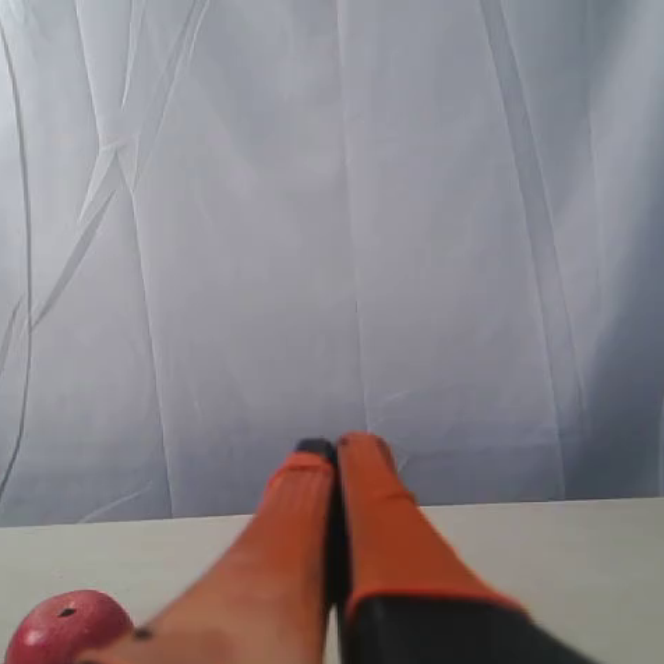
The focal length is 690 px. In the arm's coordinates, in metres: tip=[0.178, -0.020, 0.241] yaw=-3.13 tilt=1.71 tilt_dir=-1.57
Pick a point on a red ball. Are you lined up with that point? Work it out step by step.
Red ball: pixel (64, 629)
Going straight down, the gripper lands: below the image
Gap right in the image ≈ -0.179 m
Gap up in the image ≈ 0.264 m
Image right, in the arm's axes = (cos(yaw), sin(yaw)) = (cos(-3.13), sin(-3.13)) = (-1.000, -0.012)
Image up, in the arm's axes = (-sin(yaw), cos(yaw)) = (0.012, -1.000)
Move = gap right × image right + gap up × image up = -0.179 × (-1.000, -0.012) + 0.264 × (0.012, -1.000) = (0.182, -0.262) m
Goal = tip + move = (0.178, -0.020) + (0.182, -0.262) = (0.360, -0.282) m
Distance to move = √(0.182² + (-0.262)²) = 0.319 m
Lined up (within 0.02 m)? 0.319 ≥ 0.02, so no
